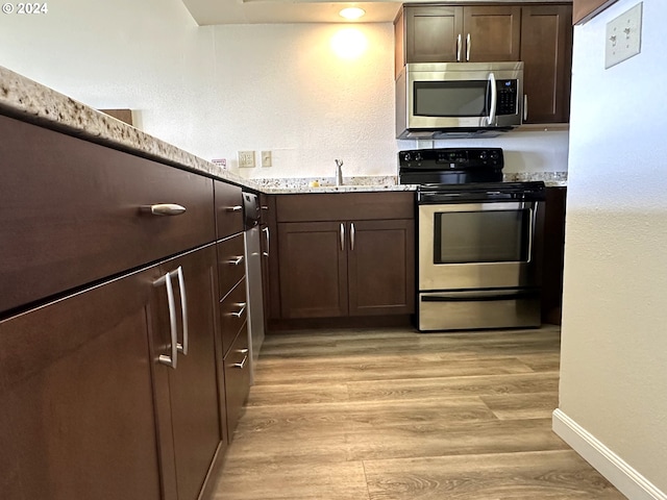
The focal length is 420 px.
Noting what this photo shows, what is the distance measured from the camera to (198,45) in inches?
110

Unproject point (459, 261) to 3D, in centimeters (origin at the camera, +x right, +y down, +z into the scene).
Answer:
(74, 7, 246)

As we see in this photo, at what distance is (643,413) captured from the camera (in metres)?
1.04

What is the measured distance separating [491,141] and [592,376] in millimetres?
2051

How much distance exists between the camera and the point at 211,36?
2783 millimetres

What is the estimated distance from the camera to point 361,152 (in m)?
2.91

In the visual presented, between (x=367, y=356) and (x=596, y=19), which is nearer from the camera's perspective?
(x=596, y=19)

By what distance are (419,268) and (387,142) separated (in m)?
0.97

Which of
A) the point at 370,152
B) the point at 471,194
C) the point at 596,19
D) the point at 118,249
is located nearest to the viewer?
the point at 118,249

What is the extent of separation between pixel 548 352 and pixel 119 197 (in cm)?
217

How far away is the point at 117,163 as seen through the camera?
575mm

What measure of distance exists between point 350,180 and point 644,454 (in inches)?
87.2

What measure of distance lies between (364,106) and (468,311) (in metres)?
1.52

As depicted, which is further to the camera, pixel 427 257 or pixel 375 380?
pixel 427 257

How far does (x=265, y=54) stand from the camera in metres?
2.80

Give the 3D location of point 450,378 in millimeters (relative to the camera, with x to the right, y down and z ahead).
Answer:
(513, 563, 1833)

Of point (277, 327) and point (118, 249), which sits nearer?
point (118, 249)

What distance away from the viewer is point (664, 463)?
3.24ft

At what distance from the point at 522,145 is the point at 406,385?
6.62 ft

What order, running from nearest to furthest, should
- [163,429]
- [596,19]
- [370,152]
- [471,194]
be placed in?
[163,429] < [596,19] < [471,194] < [370,152]

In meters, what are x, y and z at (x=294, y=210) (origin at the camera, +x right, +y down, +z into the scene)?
(-0.23, -0.23, 2.44)

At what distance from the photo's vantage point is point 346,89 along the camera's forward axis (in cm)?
285

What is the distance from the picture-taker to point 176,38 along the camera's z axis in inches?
109
